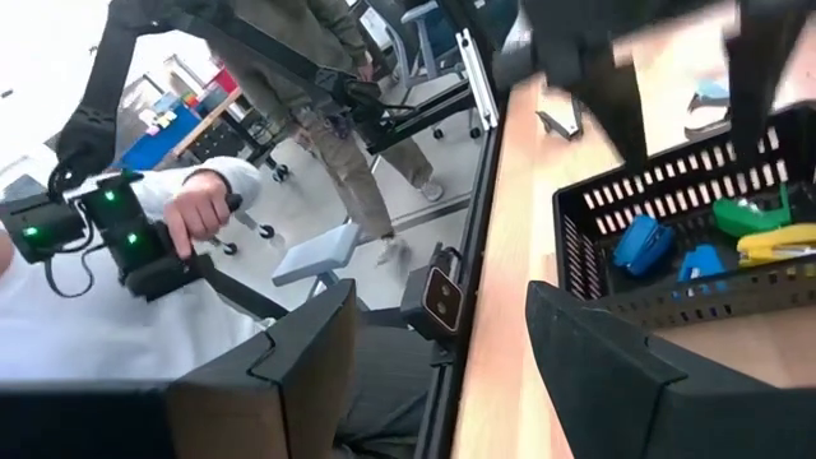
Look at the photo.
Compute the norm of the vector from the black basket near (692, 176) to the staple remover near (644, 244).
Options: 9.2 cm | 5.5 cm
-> 5.5 cm
